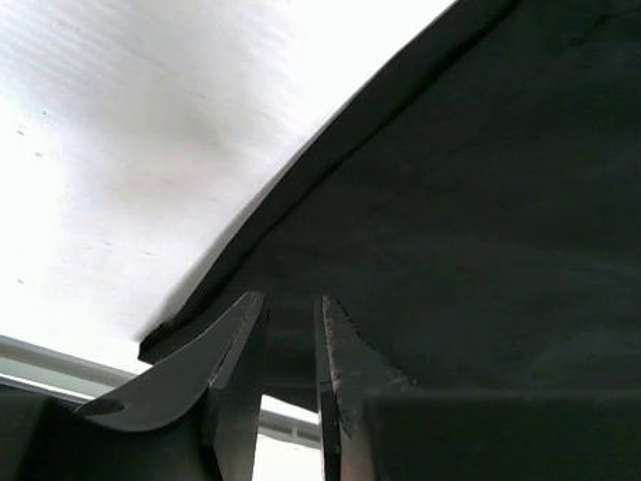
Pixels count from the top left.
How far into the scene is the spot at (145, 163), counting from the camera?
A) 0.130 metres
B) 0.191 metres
B
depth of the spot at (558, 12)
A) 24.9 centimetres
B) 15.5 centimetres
B
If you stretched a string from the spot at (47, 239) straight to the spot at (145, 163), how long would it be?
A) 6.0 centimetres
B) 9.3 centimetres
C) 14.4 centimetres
A
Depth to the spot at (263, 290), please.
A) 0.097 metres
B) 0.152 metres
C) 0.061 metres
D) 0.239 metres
D
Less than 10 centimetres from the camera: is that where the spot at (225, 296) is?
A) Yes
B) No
B
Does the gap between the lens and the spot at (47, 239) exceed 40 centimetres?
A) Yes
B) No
B
